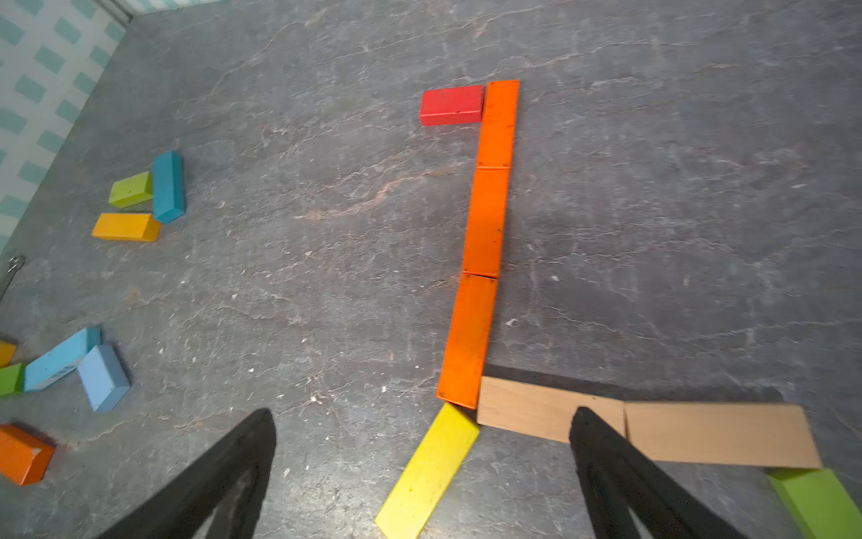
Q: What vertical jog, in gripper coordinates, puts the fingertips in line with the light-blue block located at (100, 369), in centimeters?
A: down: 14.3 centimeters
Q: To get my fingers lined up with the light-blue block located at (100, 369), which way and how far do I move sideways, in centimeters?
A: left: 33.4 centimeters
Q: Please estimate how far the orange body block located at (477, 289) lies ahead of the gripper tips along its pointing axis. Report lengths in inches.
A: 5.4 inches
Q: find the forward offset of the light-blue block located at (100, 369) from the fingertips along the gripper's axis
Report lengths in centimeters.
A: 16.5 centimeters
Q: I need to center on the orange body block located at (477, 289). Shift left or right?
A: right
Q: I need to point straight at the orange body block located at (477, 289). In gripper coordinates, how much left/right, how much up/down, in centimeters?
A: right: 4.0 centimeters and down: 3.4 centimeters
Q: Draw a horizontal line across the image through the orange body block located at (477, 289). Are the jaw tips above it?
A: no
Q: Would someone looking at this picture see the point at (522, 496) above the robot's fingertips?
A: no
